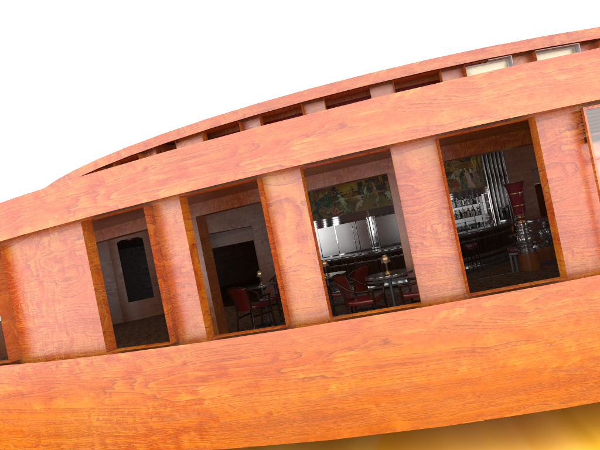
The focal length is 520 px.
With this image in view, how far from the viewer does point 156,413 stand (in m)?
5.32

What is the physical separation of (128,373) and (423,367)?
3.00 meters

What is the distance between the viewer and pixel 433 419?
181 inches

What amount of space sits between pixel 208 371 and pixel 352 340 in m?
1.46

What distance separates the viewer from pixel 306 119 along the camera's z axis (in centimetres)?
472

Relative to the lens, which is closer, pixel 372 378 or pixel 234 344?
pixel 372 378

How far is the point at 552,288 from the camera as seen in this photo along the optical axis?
14.6 ft

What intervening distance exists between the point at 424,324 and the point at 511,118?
2014 millimetres

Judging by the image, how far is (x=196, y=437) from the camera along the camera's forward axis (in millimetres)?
5169

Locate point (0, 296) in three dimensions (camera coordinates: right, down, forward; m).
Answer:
(-3.68, 0.79, 6.40)

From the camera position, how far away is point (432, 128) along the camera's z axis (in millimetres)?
4541

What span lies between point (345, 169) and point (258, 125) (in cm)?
159

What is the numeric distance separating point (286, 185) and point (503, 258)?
11258 millimetres

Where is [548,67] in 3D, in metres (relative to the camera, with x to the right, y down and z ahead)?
(2.12, -1.41, 4.45)

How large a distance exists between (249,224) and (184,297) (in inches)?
436

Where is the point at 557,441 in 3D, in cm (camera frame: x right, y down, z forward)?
(238, 193, 480)

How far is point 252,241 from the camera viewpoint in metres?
30.1

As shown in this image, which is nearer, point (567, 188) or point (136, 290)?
point (567, 188)

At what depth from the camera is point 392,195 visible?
724cm

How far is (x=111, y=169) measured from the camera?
5.32 metres

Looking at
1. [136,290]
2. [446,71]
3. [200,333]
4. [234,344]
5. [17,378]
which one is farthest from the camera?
[136,290]

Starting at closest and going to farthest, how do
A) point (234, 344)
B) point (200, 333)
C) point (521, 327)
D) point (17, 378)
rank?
point (521, 327), point (234, 344), point (200, 333), point (17, 378)

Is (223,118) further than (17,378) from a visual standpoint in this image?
Yes
